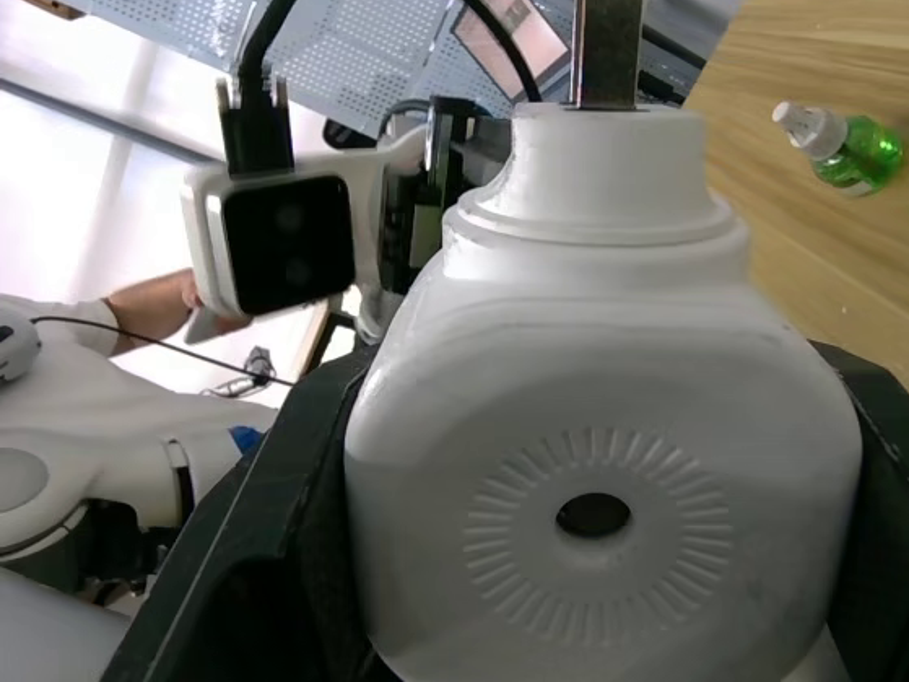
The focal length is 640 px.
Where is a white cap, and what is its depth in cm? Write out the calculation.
Position in the image: (815, 129)
Opposite edges: (779, 103), (839, 147)
Span in the image = sqrt((839 - 779)^2 + (147 - 103)^2) = 74 px
Actual span ≈ 4.7 cm
Distance = focal length * actual span / span in the image = 640 * 4.7 / 74 = 40.6 cm
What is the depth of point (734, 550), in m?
0.07
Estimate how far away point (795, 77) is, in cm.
53.5
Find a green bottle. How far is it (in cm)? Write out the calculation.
Position in the image: (854, 153)
Opposite edges: (774, 110), (893, 174)
Span in the image = sqrt((893 - 774)^2 + (174 - 110)^2) = 135 px
Actual span ≈ 8.6 cm
Distance = focal length * actual span / span in the image = 640 * 8.6 / 135 = 40.8 cm
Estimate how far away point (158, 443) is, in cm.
32.6
